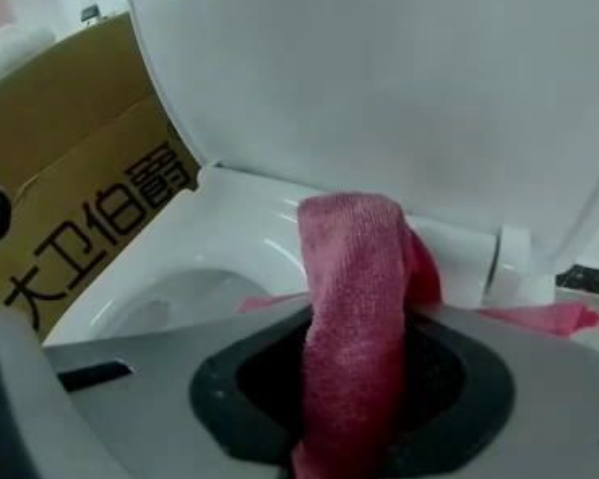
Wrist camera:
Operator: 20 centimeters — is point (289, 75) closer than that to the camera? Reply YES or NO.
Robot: YES
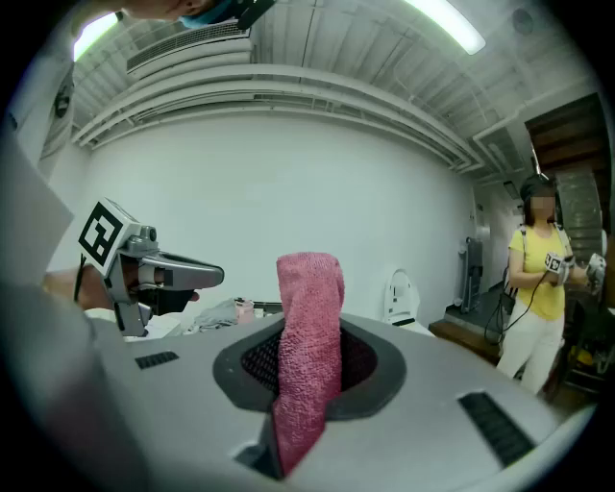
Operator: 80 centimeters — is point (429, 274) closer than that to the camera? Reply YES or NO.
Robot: NO
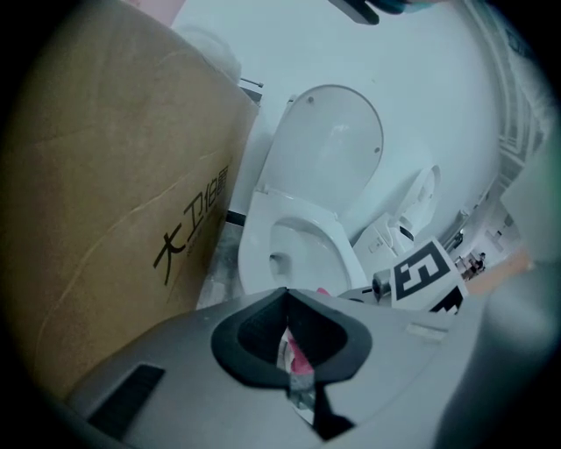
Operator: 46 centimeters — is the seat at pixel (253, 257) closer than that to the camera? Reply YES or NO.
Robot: YES
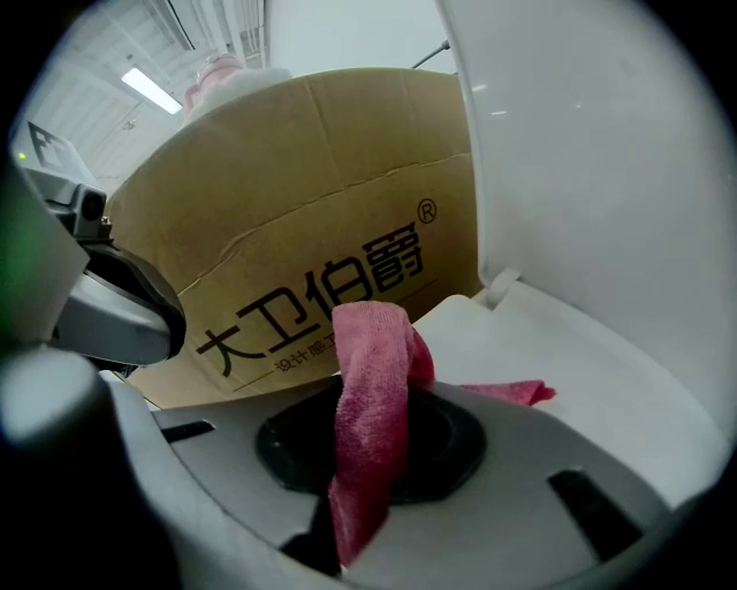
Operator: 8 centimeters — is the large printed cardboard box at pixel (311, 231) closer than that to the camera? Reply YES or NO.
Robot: NO
